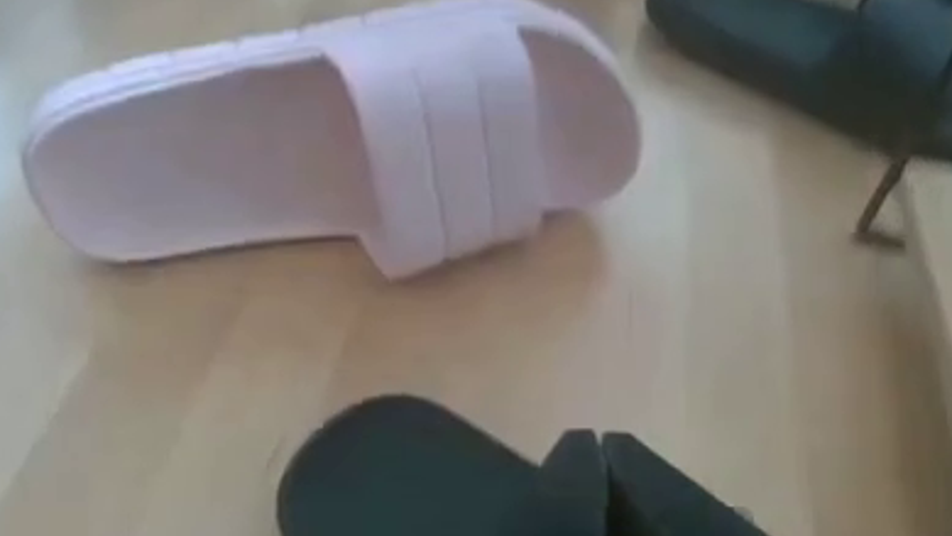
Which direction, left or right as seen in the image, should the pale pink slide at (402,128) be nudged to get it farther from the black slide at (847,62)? Left.
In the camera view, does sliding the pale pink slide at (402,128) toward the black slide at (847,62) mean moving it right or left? Right.
